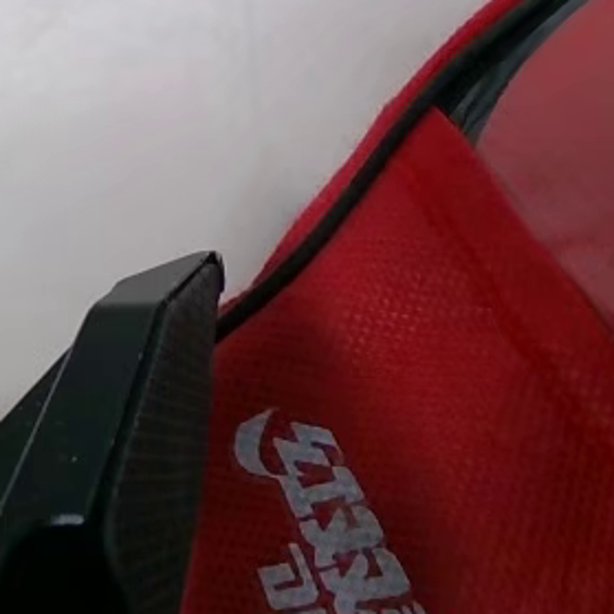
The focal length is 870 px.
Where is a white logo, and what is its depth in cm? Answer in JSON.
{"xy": [337, 597], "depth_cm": 9.1}
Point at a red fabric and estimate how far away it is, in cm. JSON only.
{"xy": [505, 443], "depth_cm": 9.5}
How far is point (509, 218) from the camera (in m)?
0.107
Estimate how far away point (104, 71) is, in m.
0.155
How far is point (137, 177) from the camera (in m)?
0.142
